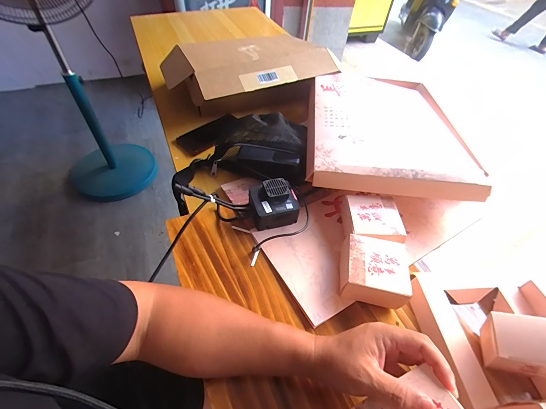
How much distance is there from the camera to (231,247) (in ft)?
1.542

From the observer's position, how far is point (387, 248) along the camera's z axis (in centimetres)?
41.9

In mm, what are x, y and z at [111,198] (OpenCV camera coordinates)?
(-936, -36, 1595)

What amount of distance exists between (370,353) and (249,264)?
22.7 cm

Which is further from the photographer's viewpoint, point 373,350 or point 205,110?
point 205,110

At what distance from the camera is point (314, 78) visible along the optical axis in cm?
68.5

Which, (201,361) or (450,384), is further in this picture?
(201,361)

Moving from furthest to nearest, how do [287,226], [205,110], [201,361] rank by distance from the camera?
[205,110] > [287,226] > [201,361]

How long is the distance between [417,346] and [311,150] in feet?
1.160

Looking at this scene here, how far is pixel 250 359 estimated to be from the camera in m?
0.312

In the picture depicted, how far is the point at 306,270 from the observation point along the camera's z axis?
0.440m

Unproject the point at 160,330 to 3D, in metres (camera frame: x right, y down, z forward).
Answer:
(-0.126, 0.141, 0.309)

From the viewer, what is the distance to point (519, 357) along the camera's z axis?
299 millimetres

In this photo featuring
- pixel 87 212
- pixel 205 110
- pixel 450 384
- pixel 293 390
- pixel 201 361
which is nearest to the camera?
pixel 450 384

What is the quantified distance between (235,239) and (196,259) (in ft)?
0.239

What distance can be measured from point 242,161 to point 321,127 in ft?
0.569

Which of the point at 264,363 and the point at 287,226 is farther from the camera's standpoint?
the point at 287,226

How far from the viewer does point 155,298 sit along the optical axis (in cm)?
32.6

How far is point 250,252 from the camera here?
46.6 centimetres

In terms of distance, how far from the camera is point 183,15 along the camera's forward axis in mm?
1316

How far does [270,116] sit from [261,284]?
36.2 centimetres

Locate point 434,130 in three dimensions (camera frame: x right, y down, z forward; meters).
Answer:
(0.363, -0.167, 0.619)

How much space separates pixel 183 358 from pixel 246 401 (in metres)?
0.097
